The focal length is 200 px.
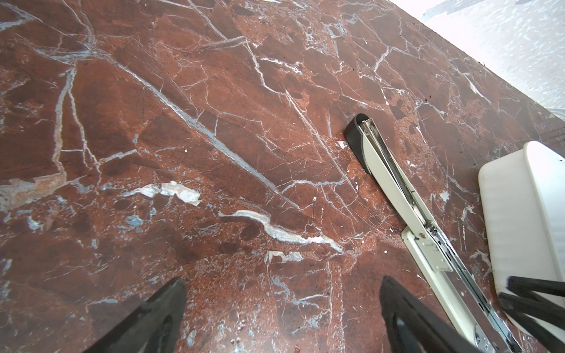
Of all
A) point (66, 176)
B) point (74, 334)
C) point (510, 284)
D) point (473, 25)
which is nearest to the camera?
point (74, 334)

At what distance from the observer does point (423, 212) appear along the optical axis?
0.727ft

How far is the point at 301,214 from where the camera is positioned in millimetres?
199

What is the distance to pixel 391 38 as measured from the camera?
36.3 cm

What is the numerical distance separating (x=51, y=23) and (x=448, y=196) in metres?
0.479

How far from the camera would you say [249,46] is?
24.2 centimetres

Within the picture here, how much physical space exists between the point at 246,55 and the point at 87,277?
0.239 meters

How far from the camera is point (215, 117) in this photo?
0.199 meters

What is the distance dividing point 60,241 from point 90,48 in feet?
0.511

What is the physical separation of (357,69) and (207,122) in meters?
0.238

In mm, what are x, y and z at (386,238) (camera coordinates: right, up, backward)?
(120, -67, -227)

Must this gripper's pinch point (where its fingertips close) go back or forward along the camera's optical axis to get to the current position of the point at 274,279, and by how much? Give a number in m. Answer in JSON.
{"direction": "forward", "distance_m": 0.078}

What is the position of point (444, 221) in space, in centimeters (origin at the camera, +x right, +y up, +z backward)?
(21.8, -5.9, -26.6)

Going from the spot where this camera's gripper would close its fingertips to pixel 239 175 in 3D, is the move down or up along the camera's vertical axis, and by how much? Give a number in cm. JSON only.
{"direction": "up", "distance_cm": 5.0}

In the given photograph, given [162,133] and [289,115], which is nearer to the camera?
[162,133]

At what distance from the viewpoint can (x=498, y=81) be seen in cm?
47.3

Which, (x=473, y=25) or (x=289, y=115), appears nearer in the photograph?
(x=289, y=115)

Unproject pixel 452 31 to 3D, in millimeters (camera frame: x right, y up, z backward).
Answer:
(393, 308, -455)

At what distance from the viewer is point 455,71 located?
41.1 cm

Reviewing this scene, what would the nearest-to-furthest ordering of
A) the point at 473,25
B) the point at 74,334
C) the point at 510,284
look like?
the point at 74,334, the point at 510,284, the point at 473,25

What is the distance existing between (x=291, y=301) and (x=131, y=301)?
119 mm

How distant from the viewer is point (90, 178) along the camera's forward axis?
0.149 meters

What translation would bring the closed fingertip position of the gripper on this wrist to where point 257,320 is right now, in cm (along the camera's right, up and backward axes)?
(-1.9, -5.8, -6.5)

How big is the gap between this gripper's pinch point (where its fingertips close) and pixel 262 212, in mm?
96

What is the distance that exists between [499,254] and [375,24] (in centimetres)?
38.4

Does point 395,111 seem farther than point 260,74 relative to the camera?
Yes

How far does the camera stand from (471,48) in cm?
47.0
